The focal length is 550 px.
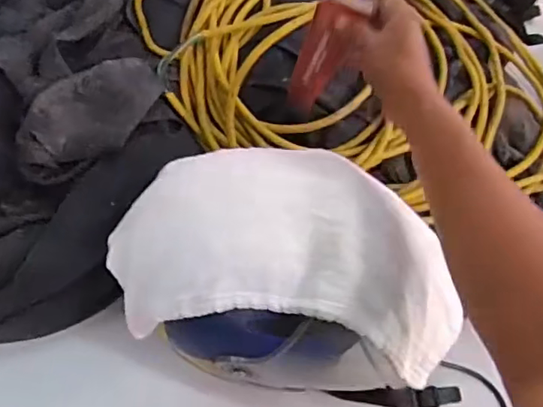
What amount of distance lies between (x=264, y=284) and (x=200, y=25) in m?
0.413

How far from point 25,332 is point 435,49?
26.65 inches

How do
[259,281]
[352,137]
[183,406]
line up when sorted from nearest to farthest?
[259,281], [183,406], [352,137]

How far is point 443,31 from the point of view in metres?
0.844

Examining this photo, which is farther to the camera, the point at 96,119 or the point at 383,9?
the point at 96,119

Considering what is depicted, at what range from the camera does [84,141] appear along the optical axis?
673 millimetres

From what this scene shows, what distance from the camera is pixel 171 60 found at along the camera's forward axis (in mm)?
726

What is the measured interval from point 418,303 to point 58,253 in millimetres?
423

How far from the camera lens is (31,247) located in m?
0.658

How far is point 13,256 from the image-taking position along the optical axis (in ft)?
2.135

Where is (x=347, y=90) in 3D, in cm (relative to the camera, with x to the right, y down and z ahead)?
(10.6, -15.9, 76.3)

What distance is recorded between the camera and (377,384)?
0.641 meters

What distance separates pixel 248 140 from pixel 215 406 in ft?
1.063

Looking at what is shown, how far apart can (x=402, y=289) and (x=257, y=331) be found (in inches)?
5.35

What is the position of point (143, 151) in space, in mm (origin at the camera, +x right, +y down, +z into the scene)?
(-161, -66, 685)

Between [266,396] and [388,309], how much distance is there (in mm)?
235

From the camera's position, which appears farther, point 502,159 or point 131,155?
point 502,159

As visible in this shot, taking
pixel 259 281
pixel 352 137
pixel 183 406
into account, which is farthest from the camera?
pixel 352 137

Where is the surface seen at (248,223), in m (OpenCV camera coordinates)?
(-0.021, 0.018, 0.498)

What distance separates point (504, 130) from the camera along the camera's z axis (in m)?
0.821

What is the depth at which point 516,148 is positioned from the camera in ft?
2.694

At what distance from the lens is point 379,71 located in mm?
523
